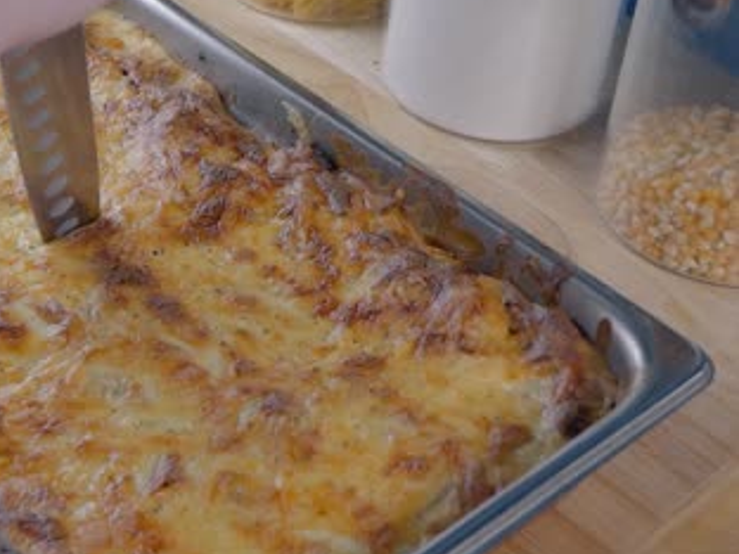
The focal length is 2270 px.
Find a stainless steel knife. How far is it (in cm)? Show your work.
Position in the image: (55, 131)
Edge pixels: (43, 41), (67, 233)
Apparent span = sqrt((67 - 43)**2 + (233 - 41)**2) = 193 px
Real span ~ 9.5 cm
Depth = focal length * real span / apparent span = 2270 * 9.5 / 193 = 111.7 cm
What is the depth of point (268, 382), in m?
1.06
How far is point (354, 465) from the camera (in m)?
1.02
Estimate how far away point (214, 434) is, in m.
1.03
